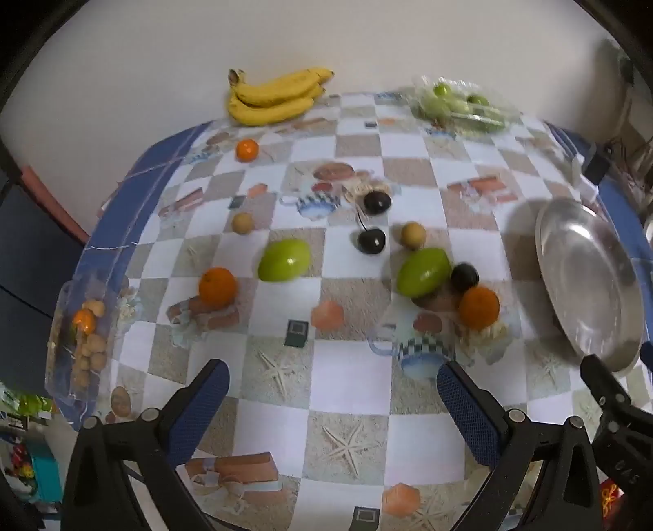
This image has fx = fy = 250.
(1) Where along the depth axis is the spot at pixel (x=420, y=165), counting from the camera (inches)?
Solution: 11.4 inches
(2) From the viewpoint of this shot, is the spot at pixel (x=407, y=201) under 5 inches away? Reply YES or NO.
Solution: NO
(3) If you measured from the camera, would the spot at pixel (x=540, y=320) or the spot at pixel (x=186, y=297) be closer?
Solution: the spot at pixel (x=540, y=320)
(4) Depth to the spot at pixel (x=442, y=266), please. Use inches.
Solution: 7.8 inches
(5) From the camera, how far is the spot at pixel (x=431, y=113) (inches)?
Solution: 12.6 inches
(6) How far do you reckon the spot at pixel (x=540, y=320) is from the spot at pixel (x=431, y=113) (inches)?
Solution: 13.8 inches
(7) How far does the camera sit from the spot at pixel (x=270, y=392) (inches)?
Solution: 7.9 inches
